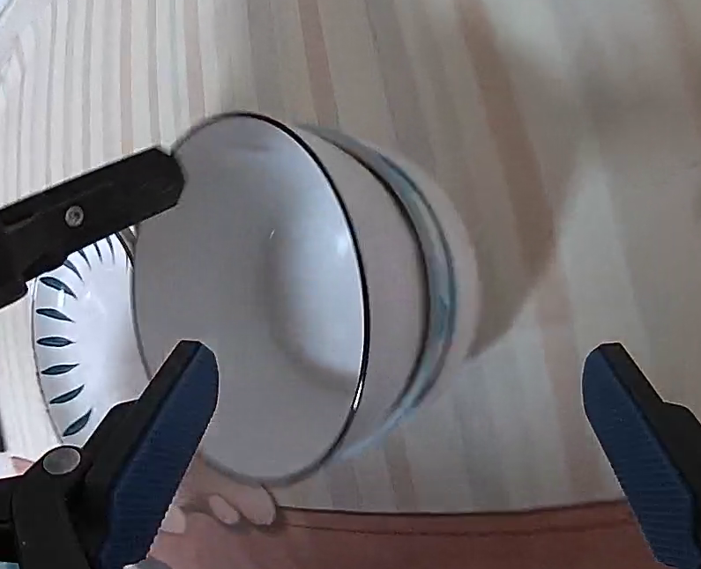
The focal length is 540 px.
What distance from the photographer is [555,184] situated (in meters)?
0.189

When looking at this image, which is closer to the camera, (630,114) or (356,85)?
(630,114)

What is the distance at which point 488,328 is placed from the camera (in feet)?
0.681

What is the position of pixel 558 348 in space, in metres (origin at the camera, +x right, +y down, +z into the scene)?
(0.076, 0.025, 0.192)

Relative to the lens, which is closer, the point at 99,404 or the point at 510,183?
the point at 510,183

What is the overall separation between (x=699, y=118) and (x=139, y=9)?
1.207 feet

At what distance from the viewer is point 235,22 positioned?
0.284m

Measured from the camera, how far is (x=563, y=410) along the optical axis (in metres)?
0.192

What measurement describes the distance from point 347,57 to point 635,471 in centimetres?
21.7

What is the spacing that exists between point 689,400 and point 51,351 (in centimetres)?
39.3

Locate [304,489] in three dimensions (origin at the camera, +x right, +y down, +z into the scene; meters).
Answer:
(-0.025, 0.106, 0.266)

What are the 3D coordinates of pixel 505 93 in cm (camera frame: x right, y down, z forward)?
(6.0, -7.4, 19.8)

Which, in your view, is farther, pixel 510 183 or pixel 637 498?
pixel 510 183

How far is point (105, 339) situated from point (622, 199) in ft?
1.082

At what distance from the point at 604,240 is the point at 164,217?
0.155 meters

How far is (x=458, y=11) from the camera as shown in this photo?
0.206 meters

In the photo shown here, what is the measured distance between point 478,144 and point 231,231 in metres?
0.101

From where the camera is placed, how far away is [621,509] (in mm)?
178

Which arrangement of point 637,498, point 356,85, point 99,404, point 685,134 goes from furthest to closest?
point 99,404 > point 356,85 > point 685,134 > point 637,498

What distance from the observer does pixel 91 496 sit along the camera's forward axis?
7.2 centimetres

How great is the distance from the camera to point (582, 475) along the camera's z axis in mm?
188

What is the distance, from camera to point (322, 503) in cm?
26.1

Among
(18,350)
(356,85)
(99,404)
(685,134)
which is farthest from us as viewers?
(18,350)
